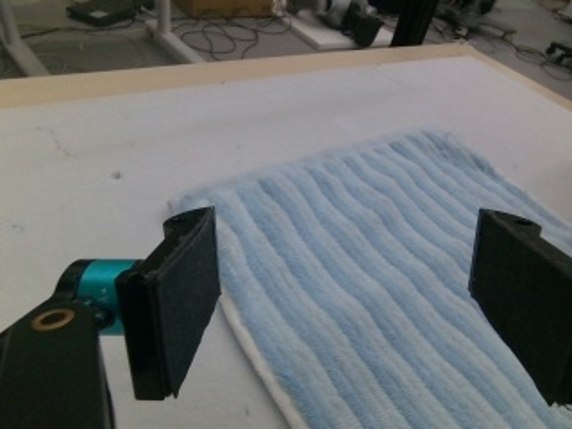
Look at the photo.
In this image, is the point at <72, 363> over 3 cm away from the camera?
[A] No
[B] Yes
Answer: B
Need depth of the point at <508, 222> from the camera.
[A] 35.2 cm
[B] 17.5 cm
[C] 70.8 cm
[D] 8.7 cm
Answer: D
Depth estimate for the point at <378, 322>, please.
[A] 32.5 cm
[B] 19.7 cm
Answer: B
How far does the camera sit from the point at <229, 156>?
[A] 27.5 cm
[B] 8.1 cm
[C] 15.0 cm
[D] 50.7 cm
Answer: A
Need to know if the point at <177, 74> is further from the camera than the point at <59, 317>.
[A] No
[B] Yes
Answer: B
In this photo, does the point at <313, 399> lie less than 10 cm from the point the shot was taken from?
[A] Yes
[B] No
Answer: B
Quick check: how far is the point at <72, 363> from the point at <508, 222>?
[A] 32.0 cm
[B] 16.9 cm
[C] 4.7 cm
[D] 8.9 cm
Answer: D
How far do you reckon the point at <59, 317> is from the point at <177, 74>?
[A] 32.7 cm
[B] 57.0 cm
Answer: A
